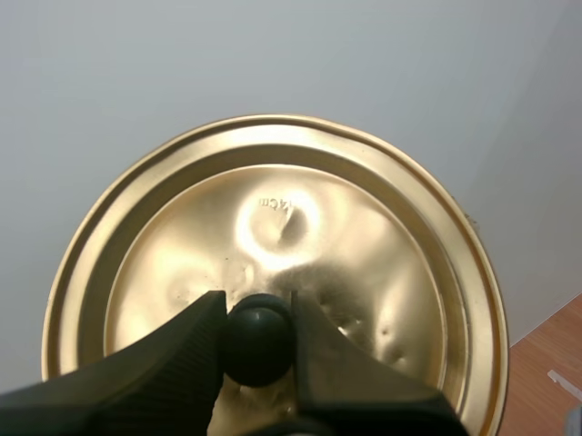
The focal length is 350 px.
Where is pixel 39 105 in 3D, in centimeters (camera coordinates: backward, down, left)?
(-25.0, -7.9, 18.4)

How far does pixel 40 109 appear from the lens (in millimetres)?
251

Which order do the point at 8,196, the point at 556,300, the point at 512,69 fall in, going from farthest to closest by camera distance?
the point at 556,300 → the point at 512,69 → the point at 8,196

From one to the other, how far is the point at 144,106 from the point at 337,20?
17.1 centimetres

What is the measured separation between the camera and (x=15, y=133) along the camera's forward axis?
0.252m

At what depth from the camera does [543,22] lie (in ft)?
1.167

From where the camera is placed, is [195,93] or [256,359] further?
[195,93]

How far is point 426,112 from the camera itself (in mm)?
343

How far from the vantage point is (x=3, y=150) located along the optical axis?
0.833 feet

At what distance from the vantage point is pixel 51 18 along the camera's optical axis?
23.5 centimetres

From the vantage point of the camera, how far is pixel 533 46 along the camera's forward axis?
14.24 inches

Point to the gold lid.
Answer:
(274, 209)

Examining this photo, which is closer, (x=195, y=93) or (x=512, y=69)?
(x=195, y=93)

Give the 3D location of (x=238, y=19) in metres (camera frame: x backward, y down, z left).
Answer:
(-0.267, -0.150, 0.045)

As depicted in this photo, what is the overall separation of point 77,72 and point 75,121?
0.115 ft

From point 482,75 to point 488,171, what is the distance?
0.108 m

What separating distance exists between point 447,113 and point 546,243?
0.285 m

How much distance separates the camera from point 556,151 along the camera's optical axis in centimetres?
43.0
